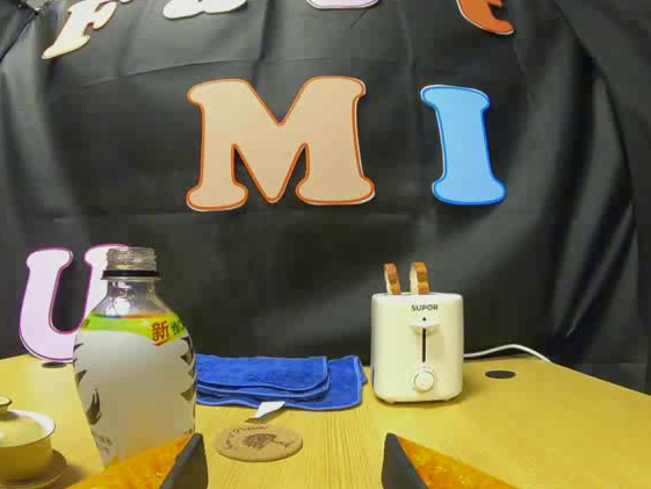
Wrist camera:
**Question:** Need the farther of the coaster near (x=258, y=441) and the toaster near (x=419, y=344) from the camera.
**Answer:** The toaster

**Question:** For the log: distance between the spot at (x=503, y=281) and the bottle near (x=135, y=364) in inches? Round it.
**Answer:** 28 inches

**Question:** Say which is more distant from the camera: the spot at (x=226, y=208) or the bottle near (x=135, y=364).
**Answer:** The spot at (x=226, y=208)

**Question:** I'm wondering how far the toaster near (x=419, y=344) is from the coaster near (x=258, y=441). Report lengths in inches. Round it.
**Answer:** 10 inches

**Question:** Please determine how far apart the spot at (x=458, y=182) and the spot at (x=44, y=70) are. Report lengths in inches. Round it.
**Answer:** 49 inches

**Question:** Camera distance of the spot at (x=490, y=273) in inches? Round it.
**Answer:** 27 inches

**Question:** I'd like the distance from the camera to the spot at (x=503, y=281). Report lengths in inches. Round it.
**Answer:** 27 inches

